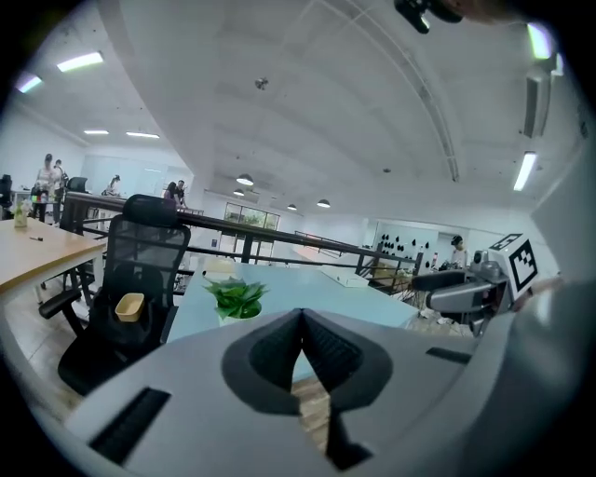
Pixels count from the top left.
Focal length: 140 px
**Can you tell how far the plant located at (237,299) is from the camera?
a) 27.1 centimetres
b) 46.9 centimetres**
a

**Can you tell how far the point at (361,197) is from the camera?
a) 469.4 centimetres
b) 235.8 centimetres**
a

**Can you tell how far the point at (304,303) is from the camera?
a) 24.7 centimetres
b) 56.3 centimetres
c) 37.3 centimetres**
b

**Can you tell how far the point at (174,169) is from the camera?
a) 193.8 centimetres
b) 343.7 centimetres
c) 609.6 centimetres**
b

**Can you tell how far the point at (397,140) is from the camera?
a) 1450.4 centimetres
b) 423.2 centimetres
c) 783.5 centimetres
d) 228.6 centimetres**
d

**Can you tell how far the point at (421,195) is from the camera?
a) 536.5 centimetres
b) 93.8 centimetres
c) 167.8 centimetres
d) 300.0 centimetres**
d

